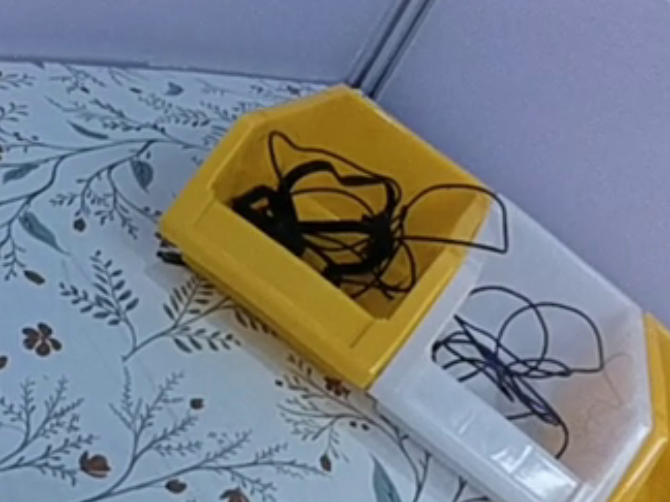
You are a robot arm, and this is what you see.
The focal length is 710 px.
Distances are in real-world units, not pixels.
### Straight-line distance, the spot at pixel [209, 321] to the spot at pixel [592, 191]?
47 cm

### Let me know the depth of the spot at pixel [201, 13].
57 cm

### So how far away from us is the spot at pixel [42, 230] in this picture?
31 cm

### Which one is more distant from the lens: the spot at pixel [269, 459] or the spot at pixel [592, 191]?
The spot at pixel [592, 191]

### Which one is deeper in the image, the spot at pixel [451, 23] or the spot at pixel [662, 226]?
The spot at pixel [451, 23]

